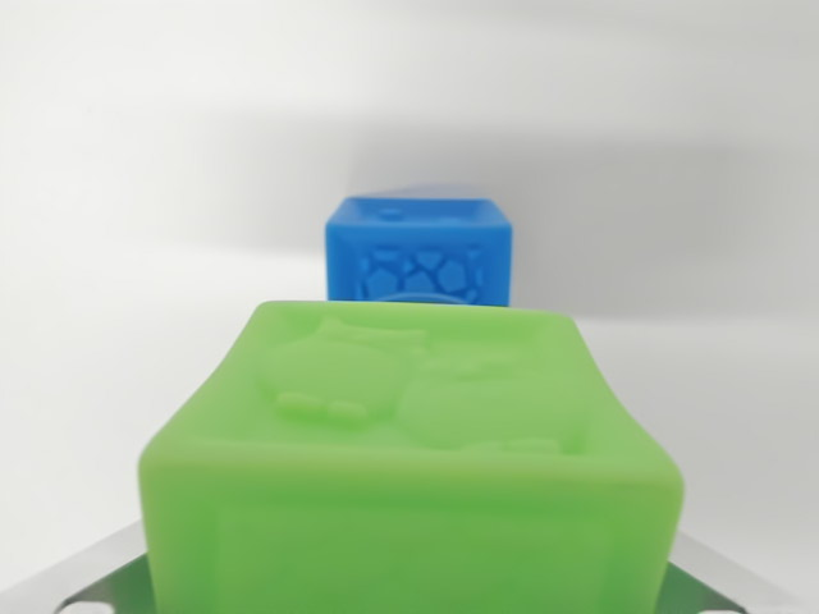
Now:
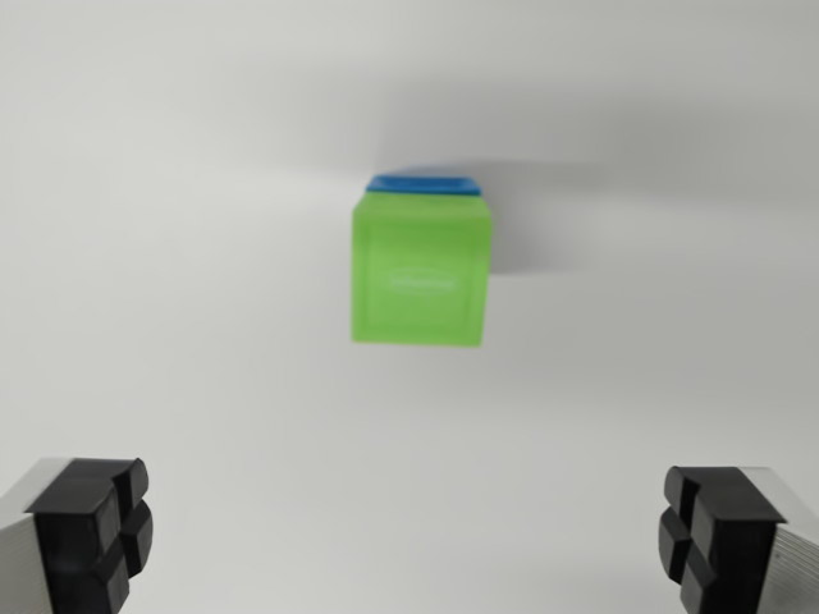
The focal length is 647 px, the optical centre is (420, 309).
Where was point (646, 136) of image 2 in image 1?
[756, 136]
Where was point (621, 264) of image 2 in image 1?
[710, 325]
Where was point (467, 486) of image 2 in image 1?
out of view
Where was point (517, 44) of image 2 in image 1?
out of view
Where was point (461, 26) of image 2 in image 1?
out of view
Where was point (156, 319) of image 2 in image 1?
[31, 404]
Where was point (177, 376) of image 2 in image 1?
[66, 483]
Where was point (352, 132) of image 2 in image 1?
[309, 132]
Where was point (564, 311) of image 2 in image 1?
[625, 392]
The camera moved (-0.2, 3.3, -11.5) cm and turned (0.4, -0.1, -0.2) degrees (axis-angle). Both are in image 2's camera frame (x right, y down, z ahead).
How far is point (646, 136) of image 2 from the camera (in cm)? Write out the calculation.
Same point in image 1: (756, 136)
Lens distortion: small
Without the rotation = (756, 136) rotated by (-0.4, 0.1, 0.2) degrees = (757, 142)
Parallax in x = 757 − 646 = 111 px
Pixels from centre = 757 − 420 = 337 px
Depth = (focal length × move right − pixels from centre × move ahead) / parallax = (647 × (-0.2) − 337 × (-11.5)) / 111 = (-129.4 − (-3875.5)) / 111 = 3746.1 / 111 = 33.7 cm
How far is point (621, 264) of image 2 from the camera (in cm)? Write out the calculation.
Same point in image 1: (710, 325)
Lens distortion: small
Without the rotation = (710, 325) rotated by (-0.4, 0.1, 0.2) degrees = (711, 331)
Parallax in x = 711 − 621 = 90 px
Pixels from centre = 711 − 420 = 291 px
Depth = (focal length × move right − pixels from centre × move ahead) / parallax = (647 × (-0.2) − 291 × (-11.5)) / 90 = (-129.4 − (-3346.5)) / 90 = 3217.1 / 90 = 35.7 cm
